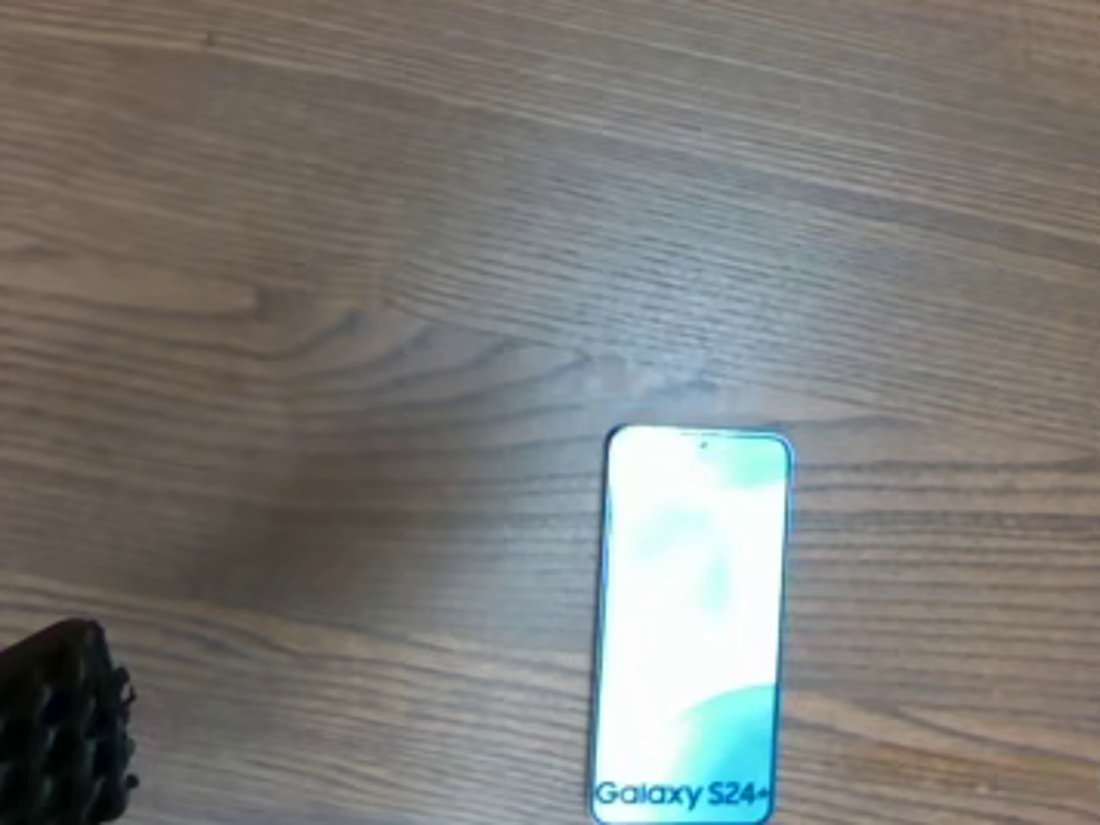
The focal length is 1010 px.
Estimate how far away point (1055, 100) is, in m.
0.447
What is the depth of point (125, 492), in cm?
37.7
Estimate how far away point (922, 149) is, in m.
0.436
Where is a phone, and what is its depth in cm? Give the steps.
Location: (696, 480)
Edge pixels: (597, 624), (779, 634)
Size in the image = sqrt((779 - 597)^2 + (634 - 624)^2) = 182 px
Physical size: about 7.4 cm
Distance from the camera = focal length * physical size / size in the image = 1010 * 7.4 / 182 = 41.1 cm
